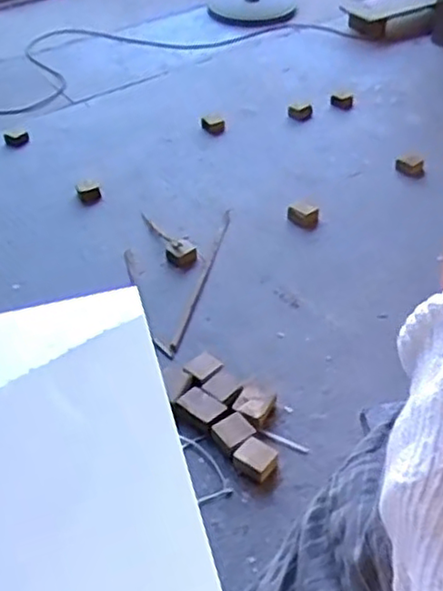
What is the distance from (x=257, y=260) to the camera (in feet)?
5.38

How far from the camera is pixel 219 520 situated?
1.18m

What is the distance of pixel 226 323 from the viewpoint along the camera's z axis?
4.928ft

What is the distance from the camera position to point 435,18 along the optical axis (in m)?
2.40

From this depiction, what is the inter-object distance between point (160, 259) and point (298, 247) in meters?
0.35

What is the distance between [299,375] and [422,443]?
3.928 feet

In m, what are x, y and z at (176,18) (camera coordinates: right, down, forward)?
(-0.161, -0.997, 2.391)

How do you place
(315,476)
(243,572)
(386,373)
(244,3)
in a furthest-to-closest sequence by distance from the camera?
(244,3)
(386,373)
(315,476)
(243,572)

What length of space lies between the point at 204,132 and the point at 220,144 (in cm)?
6.6

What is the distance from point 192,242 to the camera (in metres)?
1.68

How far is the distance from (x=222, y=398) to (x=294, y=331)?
254 mm

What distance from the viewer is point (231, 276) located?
1603mm

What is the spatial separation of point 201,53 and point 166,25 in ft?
0.61

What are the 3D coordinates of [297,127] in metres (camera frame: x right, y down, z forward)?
(0.234, -0.516, 2.052)

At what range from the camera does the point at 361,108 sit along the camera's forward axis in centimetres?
213.8

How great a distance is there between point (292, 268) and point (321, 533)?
1274mm

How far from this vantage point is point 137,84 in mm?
2268

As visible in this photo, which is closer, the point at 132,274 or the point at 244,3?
the point at 132,274

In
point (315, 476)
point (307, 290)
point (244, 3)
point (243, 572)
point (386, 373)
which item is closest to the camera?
point (243, 572)

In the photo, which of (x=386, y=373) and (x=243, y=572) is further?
(x=386, y=373)

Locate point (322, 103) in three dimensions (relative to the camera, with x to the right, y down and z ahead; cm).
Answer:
(31.9, -60.7, 211.5)

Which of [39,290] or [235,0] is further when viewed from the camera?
[235,0]

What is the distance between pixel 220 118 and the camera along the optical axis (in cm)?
206.0
